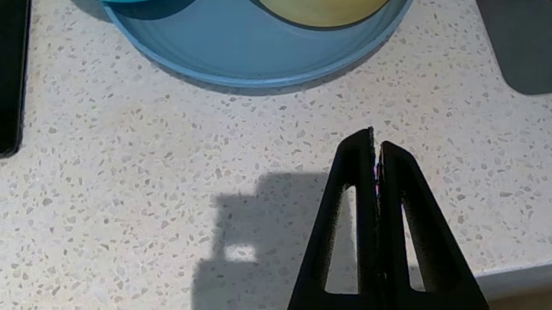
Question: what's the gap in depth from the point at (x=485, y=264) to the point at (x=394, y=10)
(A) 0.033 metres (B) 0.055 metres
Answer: B

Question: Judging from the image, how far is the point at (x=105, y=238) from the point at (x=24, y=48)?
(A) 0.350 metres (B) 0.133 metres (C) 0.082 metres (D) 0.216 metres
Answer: B

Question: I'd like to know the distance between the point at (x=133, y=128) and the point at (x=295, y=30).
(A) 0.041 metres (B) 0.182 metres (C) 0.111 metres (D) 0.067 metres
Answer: C

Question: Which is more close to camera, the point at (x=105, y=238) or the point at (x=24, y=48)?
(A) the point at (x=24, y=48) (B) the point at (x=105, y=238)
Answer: B

